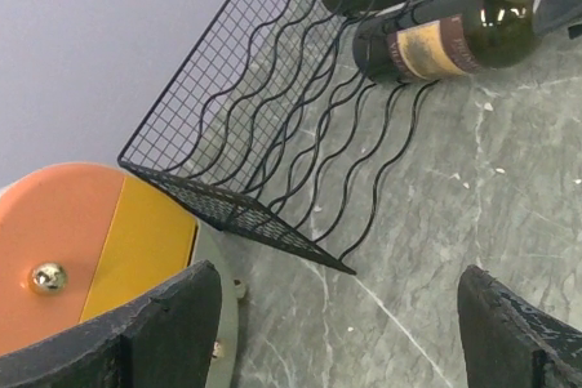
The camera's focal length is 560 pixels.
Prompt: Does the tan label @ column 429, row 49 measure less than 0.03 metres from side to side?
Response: No

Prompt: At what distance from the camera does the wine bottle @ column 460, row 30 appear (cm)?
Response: 45.3 centimetres

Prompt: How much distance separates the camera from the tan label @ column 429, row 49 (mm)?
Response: 485 millimetres

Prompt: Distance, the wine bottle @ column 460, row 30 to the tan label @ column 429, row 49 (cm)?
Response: 3.9 centimetres

